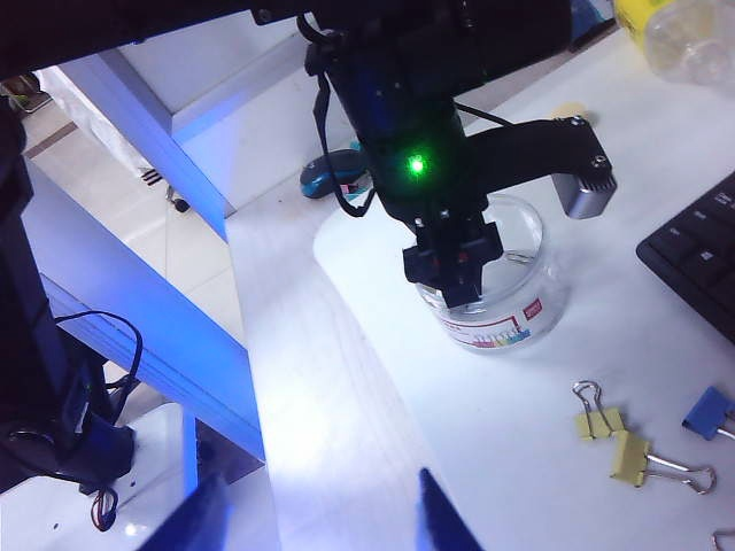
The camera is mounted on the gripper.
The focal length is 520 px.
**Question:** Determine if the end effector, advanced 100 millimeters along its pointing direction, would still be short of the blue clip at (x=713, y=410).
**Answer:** Yes.

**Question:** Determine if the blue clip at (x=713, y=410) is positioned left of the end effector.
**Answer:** No.

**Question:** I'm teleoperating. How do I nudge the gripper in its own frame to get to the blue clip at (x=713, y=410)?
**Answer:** Right 193 millimeters; down 134 millimeters; forward 149 millimeters.

